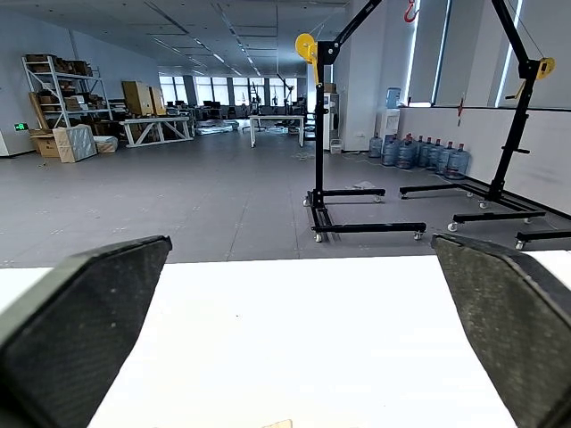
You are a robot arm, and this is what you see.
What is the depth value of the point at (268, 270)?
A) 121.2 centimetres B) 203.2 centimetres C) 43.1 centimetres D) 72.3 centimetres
C
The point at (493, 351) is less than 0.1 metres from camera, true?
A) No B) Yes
B
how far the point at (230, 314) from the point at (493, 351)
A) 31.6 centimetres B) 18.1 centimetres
A
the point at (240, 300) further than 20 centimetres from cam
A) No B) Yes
B
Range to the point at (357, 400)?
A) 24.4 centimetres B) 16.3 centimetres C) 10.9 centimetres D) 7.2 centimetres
A
